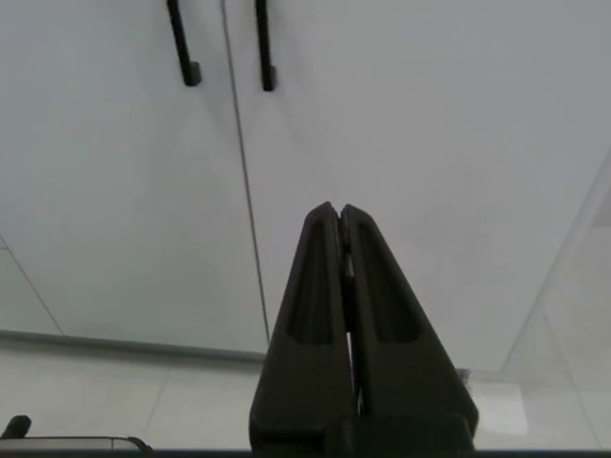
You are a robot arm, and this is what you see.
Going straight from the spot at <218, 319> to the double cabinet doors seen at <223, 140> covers 0.341 m.
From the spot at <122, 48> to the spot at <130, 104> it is 0.059 m.
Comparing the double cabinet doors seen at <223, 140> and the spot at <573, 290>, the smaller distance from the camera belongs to the double cabinet doors seen at <223, 140>.
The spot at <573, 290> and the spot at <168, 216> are 0.858 m apart.
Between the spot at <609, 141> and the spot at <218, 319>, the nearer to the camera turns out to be the spot at <609, 141>.
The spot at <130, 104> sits 0.446 m from the camera.
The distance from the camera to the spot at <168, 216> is 0.549 m.
